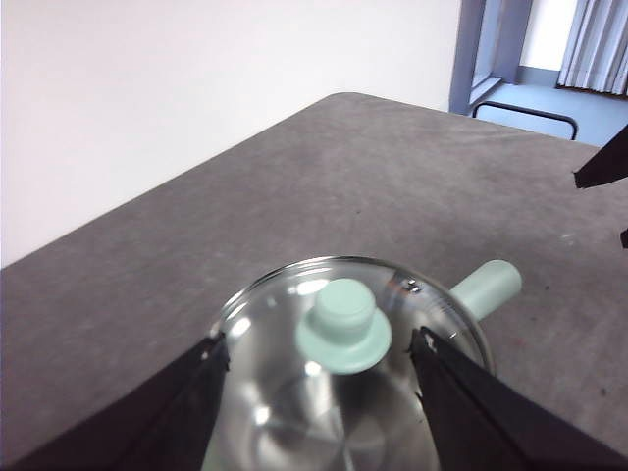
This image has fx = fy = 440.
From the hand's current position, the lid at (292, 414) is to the left.
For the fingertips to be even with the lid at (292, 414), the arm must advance 9.8 cm.
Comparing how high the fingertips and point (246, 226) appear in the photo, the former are lower.
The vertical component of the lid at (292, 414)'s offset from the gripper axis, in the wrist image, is 12.2 cm down.
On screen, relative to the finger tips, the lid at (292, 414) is lower.
